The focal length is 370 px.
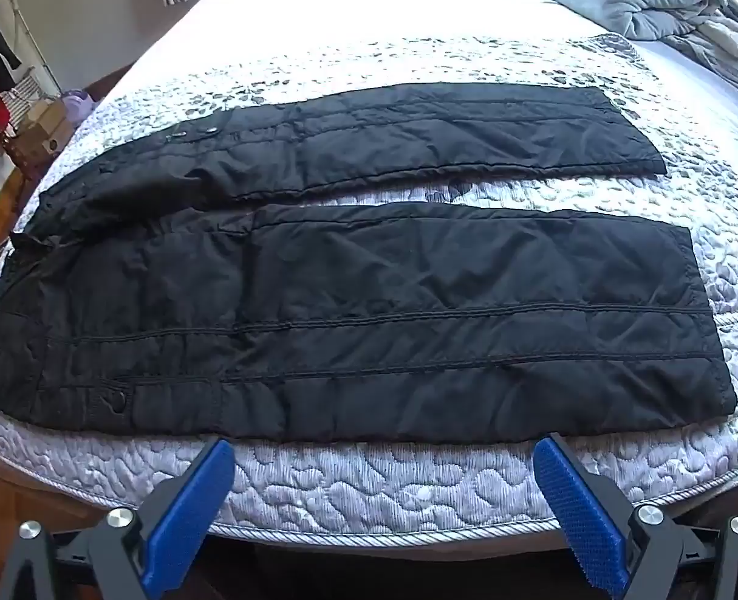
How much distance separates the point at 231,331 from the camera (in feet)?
0.981

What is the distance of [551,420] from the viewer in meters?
0.238

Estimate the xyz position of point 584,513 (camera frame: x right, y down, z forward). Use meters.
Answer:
(0.059, 0.057, 0.077)

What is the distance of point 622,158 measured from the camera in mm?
352

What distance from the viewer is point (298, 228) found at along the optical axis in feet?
1.090

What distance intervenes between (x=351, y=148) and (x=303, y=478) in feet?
1.090

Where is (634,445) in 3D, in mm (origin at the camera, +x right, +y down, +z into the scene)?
(214, 113, 227)

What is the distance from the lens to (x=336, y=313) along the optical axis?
29.9cm

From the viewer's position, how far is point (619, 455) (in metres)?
0.226

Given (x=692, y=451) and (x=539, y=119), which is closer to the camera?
(x=692, y=451)

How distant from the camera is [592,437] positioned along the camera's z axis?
238mm

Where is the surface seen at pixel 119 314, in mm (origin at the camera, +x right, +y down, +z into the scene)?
(-249, 9, 312)

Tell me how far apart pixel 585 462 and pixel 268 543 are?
252 mm

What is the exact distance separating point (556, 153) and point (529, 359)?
261mm

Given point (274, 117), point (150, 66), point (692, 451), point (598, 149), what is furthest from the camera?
point (150, 66)

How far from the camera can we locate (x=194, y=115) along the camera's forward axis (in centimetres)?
52.1

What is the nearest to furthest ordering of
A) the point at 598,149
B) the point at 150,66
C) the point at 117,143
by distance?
the point at 598,149 → the point at 117,143 → the point at 150,66

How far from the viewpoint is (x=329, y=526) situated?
0.230 meters

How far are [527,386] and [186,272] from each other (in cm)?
30.7

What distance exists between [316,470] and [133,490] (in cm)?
17.8

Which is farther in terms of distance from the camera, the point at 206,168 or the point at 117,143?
the point at 117,143

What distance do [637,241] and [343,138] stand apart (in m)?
0.335

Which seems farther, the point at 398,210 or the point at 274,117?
the point at 274,117
